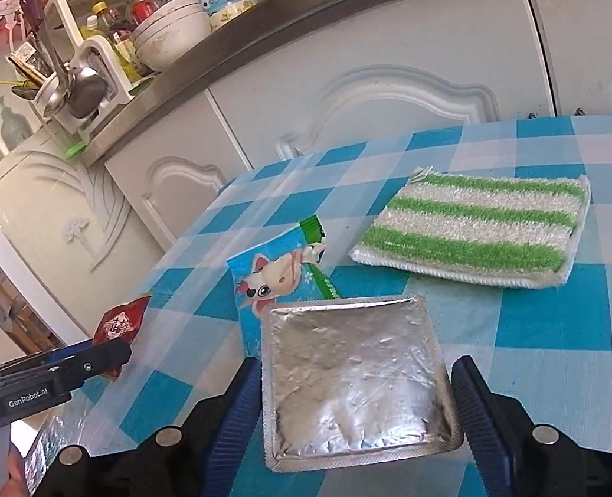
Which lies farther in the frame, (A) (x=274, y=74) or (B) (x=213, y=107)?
(B) (x=213, y=107)

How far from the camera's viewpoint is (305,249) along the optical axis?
24.0 centimetres

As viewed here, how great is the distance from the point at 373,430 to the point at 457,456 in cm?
4.7

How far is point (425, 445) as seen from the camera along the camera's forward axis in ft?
0.31

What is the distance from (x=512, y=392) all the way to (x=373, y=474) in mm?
67

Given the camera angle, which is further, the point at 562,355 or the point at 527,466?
the point at 562,355

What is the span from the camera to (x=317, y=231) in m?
0.25

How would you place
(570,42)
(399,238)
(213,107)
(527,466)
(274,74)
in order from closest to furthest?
1. (527,466)
2. (399,238)
3. (570,42)
4. (274,74)
5. (213,107)

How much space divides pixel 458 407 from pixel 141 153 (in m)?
0.69

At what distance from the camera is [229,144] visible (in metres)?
0.52

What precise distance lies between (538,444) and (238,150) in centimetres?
52.6

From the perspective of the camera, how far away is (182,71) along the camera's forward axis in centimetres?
43.7

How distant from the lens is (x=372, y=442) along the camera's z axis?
97 mm

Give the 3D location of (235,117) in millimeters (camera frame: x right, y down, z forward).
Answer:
(-103, -183, 485)

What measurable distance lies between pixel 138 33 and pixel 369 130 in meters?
0.40

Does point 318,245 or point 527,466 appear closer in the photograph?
point 527,466

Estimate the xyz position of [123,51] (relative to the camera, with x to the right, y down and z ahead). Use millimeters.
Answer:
(-360, -373, 555)

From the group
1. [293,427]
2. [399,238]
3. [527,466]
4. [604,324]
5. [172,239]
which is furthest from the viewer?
[172,239]

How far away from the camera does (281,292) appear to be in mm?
226

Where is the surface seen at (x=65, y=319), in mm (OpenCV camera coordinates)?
(-545, 143, 674)

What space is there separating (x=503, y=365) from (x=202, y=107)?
0.50m

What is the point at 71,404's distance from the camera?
27.7 cm

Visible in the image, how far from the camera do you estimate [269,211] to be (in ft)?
1.25
